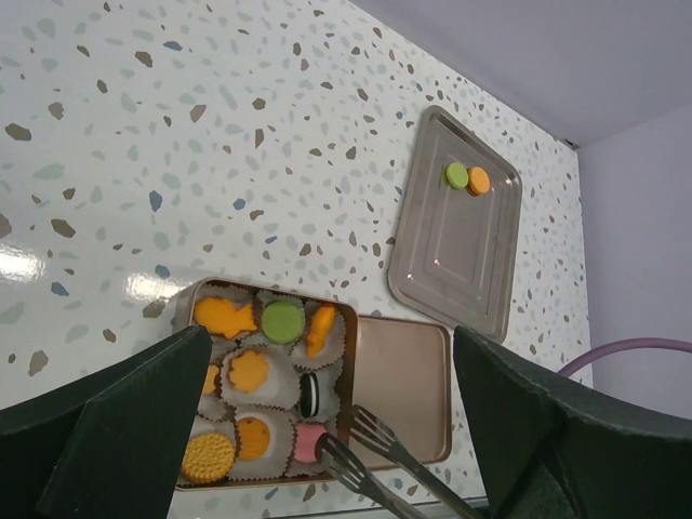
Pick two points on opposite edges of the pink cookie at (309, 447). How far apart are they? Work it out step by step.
Physical span ≈ 4.1 cm
Opposite edges: (308, 463), (311, 423)
Apparent span = sqrt((311 - 308)^2 + (463 - 423)^2) = 40 px
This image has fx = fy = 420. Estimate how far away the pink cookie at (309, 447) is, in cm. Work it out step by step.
Distance = focal length * physical span / apparent span = 420 * 4.1 / 40 = 43.0 cm
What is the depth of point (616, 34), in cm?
69.4
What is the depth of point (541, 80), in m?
0.807
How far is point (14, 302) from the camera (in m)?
0.346
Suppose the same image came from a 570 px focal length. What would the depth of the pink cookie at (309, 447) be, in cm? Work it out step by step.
Distance = focal length * physical span / apparent span = 570 * 4.1 / 40 = 58.4 cm
